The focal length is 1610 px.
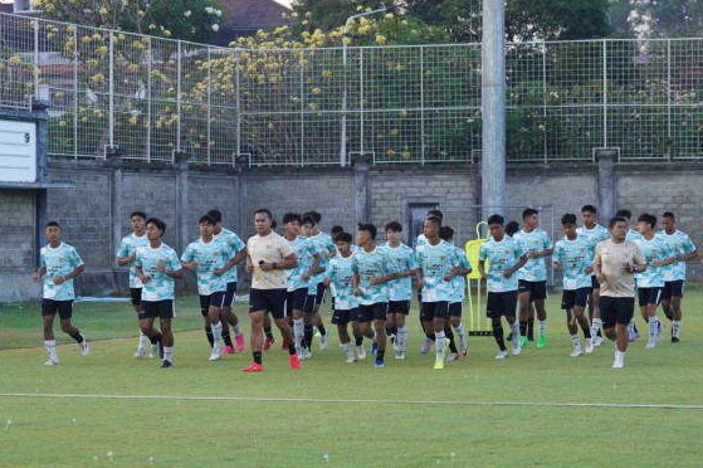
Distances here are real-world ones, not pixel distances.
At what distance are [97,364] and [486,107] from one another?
20.5m

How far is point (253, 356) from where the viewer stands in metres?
20.9

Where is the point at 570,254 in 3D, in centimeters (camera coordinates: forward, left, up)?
(2406, -328, -31)

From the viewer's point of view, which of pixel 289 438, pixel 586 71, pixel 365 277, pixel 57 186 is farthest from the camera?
pixel 586 71

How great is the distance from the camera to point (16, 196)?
3711cm

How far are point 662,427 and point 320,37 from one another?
39100 mm

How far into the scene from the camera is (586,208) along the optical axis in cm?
2431

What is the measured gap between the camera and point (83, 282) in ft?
131

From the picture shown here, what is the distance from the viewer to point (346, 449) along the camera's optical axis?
12773 mm

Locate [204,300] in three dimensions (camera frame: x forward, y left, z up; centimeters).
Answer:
(2291, 209, -94)

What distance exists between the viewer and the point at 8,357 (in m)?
22.7

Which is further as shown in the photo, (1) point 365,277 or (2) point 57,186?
(2) point 57,186

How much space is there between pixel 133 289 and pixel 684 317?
12717 mm

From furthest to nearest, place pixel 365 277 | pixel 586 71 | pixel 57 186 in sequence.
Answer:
pixel 586 71, pixel 57 186, pixel 365 277

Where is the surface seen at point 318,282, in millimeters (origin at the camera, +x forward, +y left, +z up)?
(24232, 492, -729)

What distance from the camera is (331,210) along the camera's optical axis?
47161mm

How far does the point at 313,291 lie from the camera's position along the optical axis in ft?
77.9

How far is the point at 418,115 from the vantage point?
155 feet

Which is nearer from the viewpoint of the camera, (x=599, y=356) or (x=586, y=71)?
(x=599, y=356)

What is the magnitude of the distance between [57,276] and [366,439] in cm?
961

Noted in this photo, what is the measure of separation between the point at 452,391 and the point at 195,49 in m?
31.0

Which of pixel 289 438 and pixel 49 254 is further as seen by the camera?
pixel 49 254

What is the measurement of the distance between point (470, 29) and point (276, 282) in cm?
5061
